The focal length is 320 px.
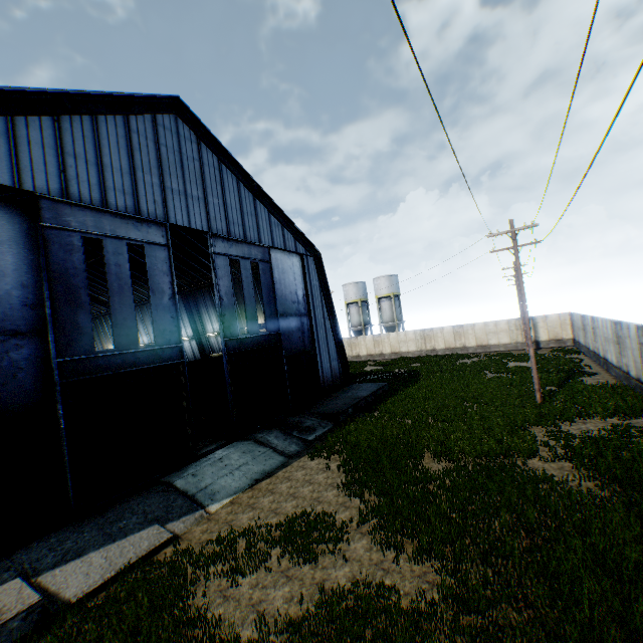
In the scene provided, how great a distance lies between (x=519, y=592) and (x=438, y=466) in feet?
19.0

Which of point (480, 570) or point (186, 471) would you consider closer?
point (480, 570)

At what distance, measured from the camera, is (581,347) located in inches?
1171

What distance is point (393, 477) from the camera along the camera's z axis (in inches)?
424

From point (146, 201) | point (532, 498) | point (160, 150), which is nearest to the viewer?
point (532, 498)

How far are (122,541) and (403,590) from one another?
782 centimetres

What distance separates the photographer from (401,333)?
44531 mm

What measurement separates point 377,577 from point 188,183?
56.0 ft

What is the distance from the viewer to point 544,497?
874 cm

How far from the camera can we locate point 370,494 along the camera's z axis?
10.4 m

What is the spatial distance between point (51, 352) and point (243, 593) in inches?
360

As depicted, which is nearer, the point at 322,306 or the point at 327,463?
the point at 327,463

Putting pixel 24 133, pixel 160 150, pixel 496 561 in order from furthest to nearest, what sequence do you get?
pixel 160 150 > pixel 24 133 > pixel 496 561

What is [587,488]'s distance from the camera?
907 cm

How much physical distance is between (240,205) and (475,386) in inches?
757

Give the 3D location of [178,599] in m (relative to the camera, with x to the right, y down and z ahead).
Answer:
(-3.13, 6.08, 7.04)

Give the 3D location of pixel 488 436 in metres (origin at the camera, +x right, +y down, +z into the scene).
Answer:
(6.95, 4.78, 13.35)

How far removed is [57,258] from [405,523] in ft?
44.1

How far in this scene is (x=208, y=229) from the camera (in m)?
16.5

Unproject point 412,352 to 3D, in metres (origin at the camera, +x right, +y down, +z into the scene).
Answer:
(12.40, 4.18, 43.84)

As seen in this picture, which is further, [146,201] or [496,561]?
[146,201]

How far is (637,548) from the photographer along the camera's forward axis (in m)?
6.31

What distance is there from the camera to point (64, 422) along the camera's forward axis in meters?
10.3
